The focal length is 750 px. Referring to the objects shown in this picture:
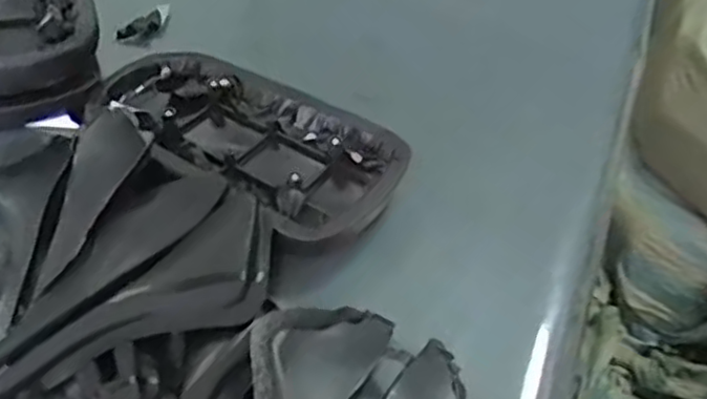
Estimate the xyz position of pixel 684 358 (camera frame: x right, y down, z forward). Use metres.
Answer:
(0.706, 0.339, 1.600)

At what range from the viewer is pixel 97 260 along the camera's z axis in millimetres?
529

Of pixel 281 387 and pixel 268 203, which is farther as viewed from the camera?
pixel 268 203

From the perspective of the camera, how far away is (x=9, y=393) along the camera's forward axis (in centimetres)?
43.9

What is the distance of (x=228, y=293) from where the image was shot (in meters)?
0.521

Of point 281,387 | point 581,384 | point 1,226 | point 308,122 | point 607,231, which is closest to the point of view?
point 281,387

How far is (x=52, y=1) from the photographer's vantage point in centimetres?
67.2

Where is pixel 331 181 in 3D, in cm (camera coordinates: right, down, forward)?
(-1.8, -1.5, 61.9)

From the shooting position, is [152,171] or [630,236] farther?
[630,236]

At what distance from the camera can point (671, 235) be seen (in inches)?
59.74

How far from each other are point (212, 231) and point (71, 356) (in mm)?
142

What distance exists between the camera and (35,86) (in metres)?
0.628

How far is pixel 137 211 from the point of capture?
21.99 inches

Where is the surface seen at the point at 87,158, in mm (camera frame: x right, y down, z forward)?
(-208, -32, 586)

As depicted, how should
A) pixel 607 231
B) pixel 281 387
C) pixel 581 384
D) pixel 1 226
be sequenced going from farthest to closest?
1. pixel 607 231
2. pixel 581 384
3. pixel 1 226
4. pixel 281 387

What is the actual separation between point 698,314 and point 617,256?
214mm

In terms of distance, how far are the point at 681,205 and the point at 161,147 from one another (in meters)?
1.245

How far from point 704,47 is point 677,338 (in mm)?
623

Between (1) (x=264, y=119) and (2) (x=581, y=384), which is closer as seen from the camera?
(1) (x=264, y=119)

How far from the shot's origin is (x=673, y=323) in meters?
1.579

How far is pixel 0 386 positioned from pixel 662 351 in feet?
4.811

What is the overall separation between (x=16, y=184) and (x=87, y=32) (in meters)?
0.150

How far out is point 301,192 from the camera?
0.587 metres
